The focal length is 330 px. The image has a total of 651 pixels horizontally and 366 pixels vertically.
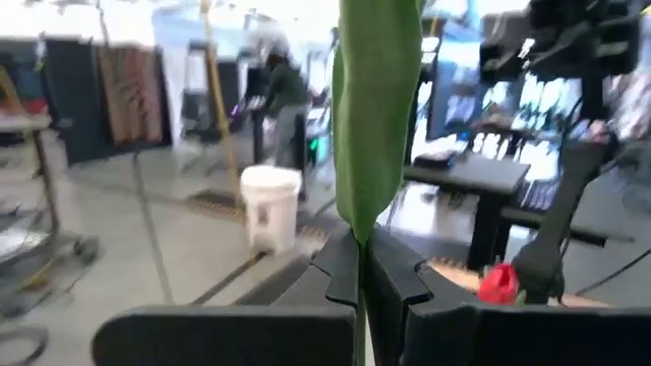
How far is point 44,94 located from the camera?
208.5cm

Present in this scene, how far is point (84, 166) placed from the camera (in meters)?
4.769

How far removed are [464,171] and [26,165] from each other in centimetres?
315.4

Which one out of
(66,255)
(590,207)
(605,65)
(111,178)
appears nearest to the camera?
(605,65)

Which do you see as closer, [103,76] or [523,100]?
[523,100]

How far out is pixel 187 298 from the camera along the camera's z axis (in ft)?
6.691

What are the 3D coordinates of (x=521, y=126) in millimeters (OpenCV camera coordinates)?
(1903, -589, 3219)

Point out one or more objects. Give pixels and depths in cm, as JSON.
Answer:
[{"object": "leaf", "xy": [374, 142], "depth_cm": 8.4}]

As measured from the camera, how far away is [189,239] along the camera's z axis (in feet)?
9.077

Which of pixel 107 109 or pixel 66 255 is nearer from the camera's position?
pixel 66 255

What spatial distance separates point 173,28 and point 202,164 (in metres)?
2.120

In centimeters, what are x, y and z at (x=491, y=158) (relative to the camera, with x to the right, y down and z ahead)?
(77.5, -13.4, 155.2)

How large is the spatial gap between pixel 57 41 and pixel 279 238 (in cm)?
373.0

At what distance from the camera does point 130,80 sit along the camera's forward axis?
182.80 inches

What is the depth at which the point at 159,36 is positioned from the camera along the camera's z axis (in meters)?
5.022

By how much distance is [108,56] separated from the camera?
4.337m

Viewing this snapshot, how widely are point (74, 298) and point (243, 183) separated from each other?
124.8 cm

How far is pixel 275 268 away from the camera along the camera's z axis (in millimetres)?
2389
